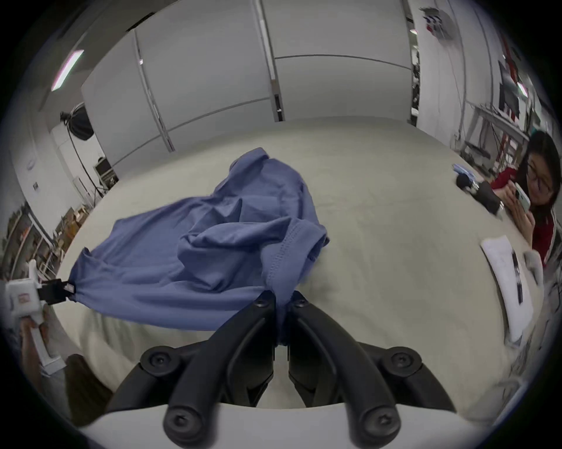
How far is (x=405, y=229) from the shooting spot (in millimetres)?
223

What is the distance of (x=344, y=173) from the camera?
14.02 inches

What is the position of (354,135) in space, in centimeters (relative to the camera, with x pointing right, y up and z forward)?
(28.1, 34.1, 53.5)

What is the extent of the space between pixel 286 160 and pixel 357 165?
191mm

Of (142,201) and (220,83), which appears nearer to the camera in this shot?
(142,201)

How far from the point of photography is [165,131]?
109.5cm

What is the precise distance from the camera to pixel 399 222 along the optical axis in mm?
235

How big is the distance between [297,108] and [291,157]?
0.93 meters

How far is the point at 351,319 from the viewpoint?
0.16 m

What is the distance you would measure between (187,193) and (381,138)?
0.69 metres

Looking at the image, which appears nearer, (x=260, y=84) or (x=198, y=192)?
(x=198, y=192)

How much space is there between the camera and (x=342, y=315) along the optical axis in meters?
0.16

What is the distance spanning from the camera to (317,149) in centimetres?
47.2

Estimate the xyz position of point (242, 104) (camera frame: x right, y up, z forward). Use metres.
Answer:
(-0.297, 0.925, 1.043)

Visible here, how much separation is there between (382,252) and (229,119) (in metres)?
1.38

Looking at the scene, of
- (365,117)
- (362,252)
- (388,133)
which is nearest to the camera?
(362,252)

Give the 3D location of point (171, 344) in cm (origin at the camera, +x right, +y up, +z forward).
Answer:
(-15.1, -16.4, 15.7)

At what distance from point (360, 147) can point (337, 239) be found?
0.38 meters

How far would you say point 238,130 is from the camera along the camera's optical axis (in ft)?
3.89

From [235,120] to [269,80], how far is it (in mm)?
417

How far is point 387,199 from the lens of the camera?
27.5 cm

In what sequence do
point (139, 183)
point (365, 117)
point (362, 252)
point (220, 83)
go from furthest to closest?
point (220, 83) → point (365, 117) → point (139, 183) → point (362, 252)

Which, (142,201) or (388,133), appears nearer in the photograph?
(142,201)
